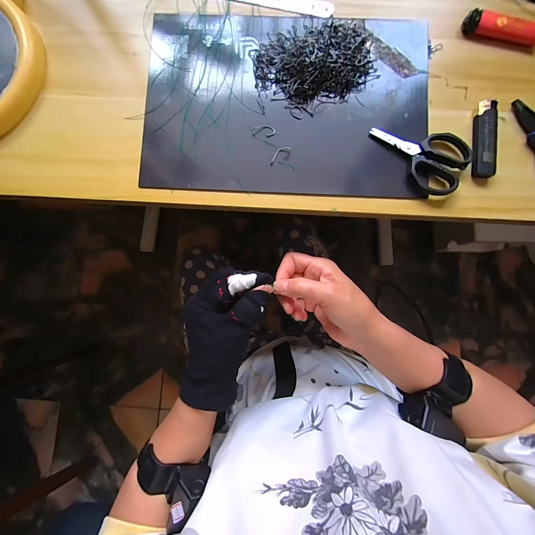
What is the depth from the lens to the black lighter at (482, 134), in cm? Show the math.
Edges: (485, 100), (483, 178)
Real size across the view ≈ 8.1 cm
Apparent size = √((485 - 483)² + (178 - 100)²) = 78 px
Focal length ≈ 250 px
Depth = focal length × real size / apparent size = 250 × 8.1 / 78 = 26.0 cm
